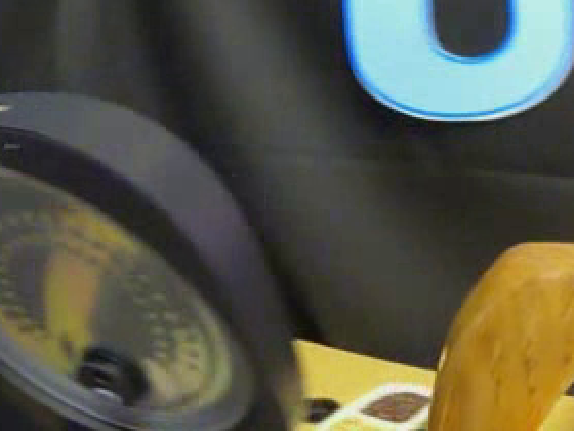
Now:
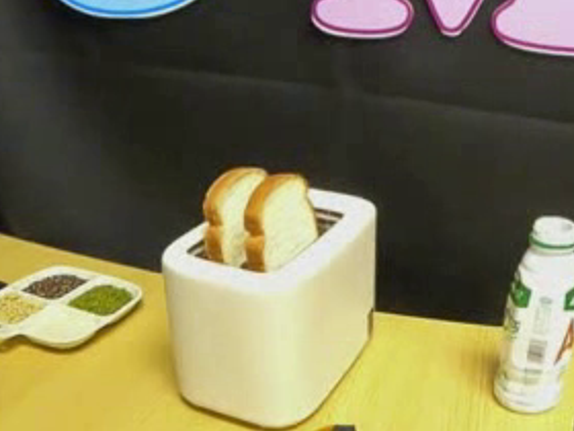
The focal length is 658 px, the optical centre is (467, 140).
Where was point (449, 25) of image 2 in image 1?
out of view
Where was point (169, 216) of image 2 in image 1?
hidden
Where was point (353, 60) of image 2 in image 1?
out of view
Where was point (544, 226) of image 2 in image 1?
out of view
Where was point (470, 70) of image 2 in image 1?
out of view
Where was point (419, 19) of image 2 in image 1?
out of view
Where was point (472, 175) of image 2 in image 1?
out of view
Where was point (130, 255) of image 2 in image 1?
hidden
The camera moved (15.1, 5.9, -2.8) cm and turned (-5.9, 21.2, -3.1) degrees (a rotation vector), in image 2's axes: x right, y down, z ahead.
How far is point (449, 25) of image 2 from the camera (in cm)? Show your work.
Same point in image 1: out of view, so can't triangulate
Depth ≈ 74.3 cm
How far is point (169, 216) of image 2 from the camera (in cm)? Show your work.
Same point in image 1: hidden, so can't triangulate
Depth ≈ 78.4 cm
